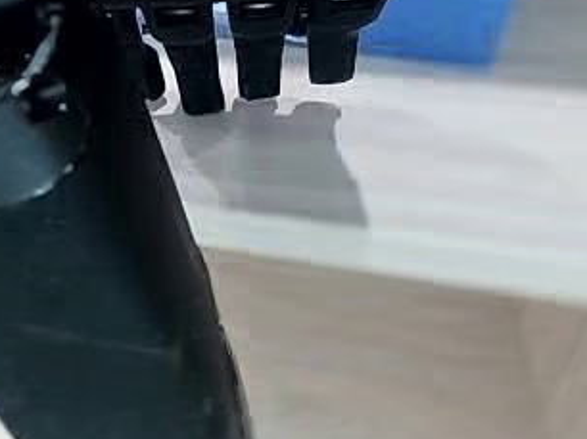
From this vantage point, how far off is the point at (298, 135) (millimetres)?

195 mm.

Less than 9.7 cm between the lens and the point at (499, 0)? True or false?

False.

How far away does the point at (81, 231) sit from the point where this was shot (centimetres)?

6 cm.

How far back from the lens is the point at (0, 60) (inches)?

2 in.

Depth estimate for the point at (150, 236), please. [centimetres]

7 cm.

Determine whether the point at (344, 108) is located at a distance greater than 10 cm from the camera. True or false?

True.

